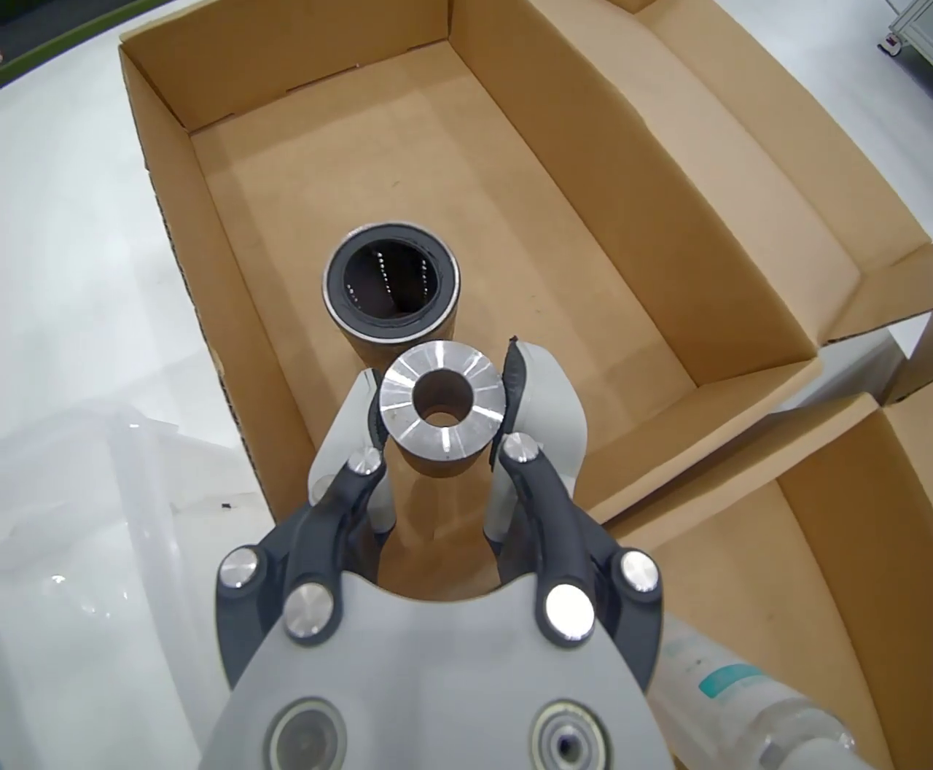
If the image's left-right axis were reversed, which side of the white bottle at (724, 714) would the silver metal bushing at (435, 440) be on: left or right? right
Sorting the image centre and the white bottle at (724, 714) by x descending, which comes first, the centre or the object? the object
